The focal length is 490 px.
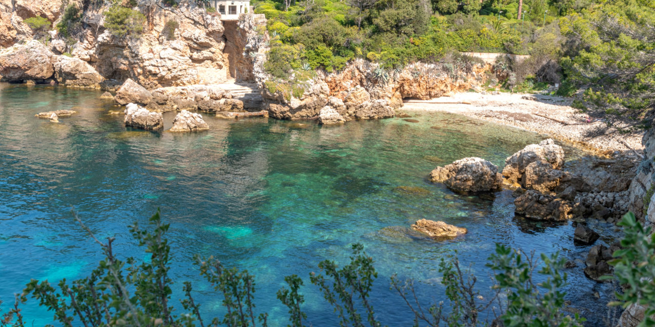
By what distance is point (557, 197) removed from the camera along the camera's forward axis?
27.7 m

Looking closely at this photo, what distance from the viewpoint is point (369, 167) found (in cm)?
3398

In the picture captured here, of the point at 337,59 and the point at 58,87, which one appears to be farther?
the point at 58,87

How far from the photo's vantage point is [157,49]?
52135 mm

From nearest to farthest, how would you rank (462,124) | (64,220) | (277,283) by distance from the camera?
(277,283) < (64,220) < (462,124)

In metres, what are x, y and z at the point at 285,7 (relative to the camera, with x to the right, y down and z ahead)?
(-4.96, -18.11, 56.48)

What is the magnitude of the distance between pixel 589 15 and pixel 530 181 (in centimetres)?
2905

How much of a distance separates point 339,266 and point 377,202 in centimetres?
783

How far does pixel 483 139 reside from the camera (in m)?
39.9

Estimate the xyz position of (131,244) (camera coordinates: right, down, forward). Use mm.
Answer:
(-8815, 3650, 22003)

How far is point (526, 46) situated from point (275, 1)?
95.8 ft

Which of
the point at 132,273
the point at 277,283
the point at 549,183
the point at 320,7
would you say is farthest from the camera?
the point at 320,7

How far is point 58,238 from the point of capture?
73.6ft

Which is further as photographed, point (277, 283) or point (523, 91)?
point (523, 91)

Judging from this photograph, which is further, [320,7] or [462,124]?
[320,7]

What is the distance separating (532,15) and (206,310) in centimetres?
5623

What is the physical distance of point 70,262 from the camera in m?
20.5

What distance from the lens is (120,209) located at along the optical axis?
83.7 feet

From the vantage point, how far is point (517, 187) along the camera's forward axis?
30.7 metres

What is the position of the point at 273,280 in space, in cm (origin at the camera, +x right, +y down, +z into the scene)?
(-220, 467, 1995)

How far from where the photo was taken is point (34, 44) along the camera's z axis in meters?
60.2

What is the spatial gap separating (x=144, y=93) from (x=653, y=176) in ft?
144

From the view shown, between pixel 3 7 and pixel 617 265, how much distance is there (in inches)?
3139
